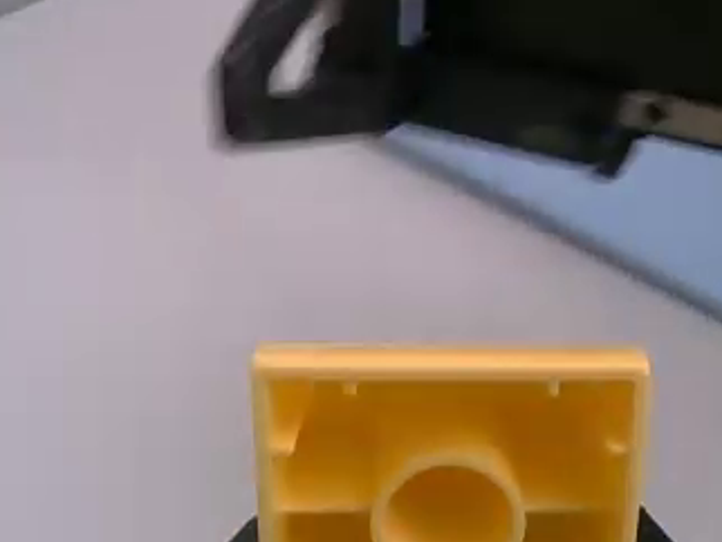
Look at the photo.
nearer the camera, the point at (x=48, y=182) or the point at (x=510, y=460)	the point at (x=510, y=460)
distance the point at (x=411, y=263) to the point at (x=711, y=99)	32.0 cm
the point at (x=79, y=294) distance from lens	42.0 cm
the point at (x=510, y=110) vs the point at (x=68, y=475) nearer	the point at (x=510, y=110)
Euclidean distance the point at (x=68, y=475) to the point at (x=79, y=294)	9.7 cm
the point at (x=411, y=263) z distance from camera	50.1 cm
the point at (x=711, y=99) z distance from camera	18.7 cm
